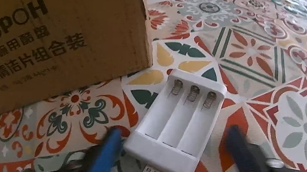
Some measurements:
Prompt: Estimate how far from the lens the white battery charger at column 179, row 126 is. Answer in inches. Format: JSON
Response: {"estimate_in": 5}

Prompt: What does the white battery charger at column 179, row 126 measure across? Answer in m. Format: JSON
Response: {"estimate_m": 0.05}

